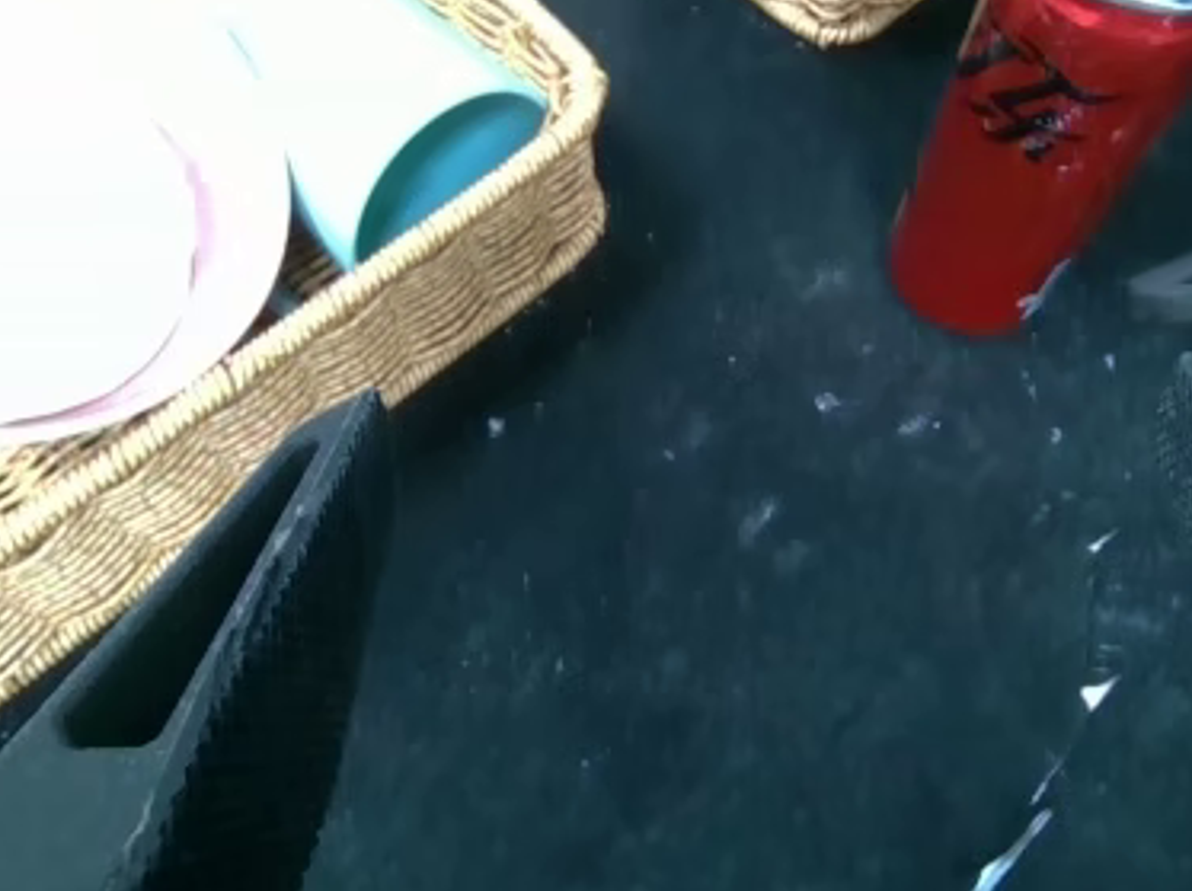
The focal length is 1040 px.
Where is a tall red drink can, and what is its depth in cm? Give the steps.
Pixel: (1049, 97)
Edges: (966, 36), (1158, 136)
Apparent size = sqrt((1158 - 966)^2 + (136 - 36)^2) = 216 px
Physical size: about 5.5 cm
Depth = focal length * physical size / apparent size = 1040 * 5.5 / 216 = 26.5 cm
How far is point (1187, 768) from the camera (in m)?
0.303
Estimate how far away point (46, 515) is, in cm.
24.7
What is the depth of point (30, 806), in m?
0.067
